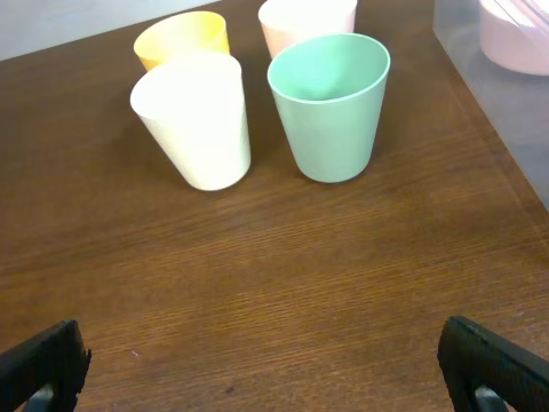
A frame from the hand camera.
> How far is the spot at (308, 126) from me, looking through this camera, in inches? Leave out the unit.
9.1
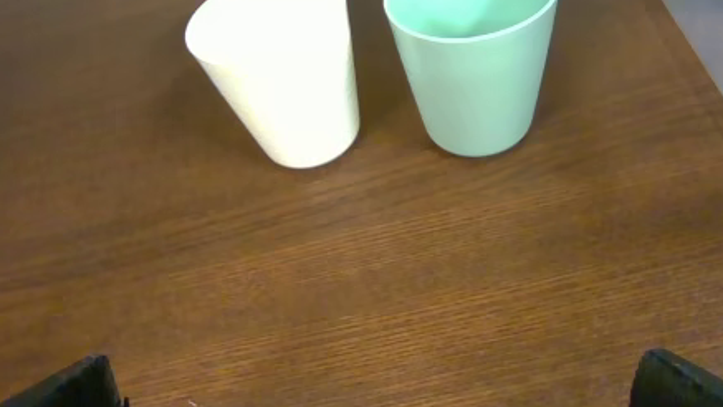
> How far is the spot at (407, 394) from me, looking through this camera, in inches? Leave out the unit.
8.5
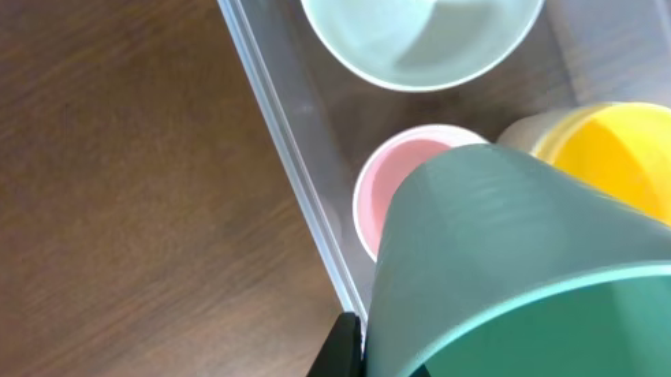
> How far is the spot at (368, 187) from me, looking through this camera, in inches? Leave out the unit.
8.0
